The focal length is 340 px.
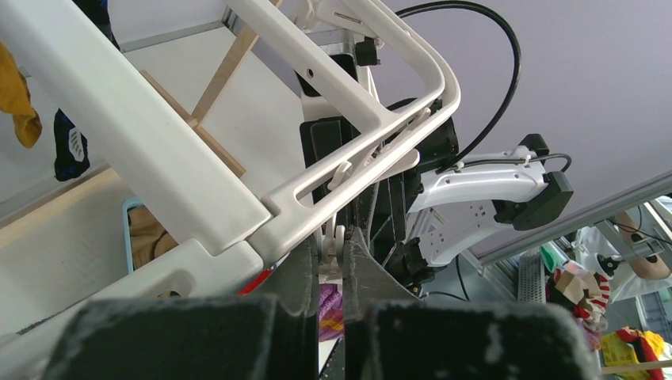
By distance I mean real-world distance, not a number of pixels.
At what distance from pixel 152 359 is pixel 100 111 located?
96 millimetres

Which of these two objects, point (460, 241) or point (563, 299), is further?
point (563, 299)

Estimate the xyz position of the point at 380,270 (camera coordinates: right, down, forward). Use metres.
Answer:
(0.012, 0.022, 0.093)

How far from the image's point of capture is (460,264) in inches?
38.40

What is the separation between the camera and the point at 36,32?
108 mm

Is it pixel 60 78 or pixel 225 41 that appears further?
pixel 225 41

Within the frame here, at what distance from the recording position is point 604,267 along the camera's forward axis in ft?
4.038

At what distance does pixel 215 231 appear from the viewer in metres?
0.093

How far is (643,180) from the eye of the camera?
739 mm

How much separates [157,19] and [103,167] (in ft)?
1.261

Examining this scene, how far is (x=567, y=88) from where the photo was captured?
70.4cm

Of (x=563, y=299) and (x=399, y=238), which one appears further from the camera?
(x=563, y=299)

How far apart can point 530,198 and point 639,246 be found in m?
0.748

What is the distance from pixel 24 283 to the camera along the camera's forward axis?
43.4 cm

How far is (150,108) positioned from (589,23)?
800 millimetres

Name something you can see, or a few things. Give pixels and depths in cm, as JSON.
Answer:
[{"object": "small white clip", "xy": [334, 244], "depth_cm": 11.8}]

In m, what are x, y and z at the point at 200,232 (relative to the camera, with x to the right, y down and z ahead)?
(-0.038, 0.011, 0.094)

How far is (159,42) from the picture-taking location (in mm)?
769
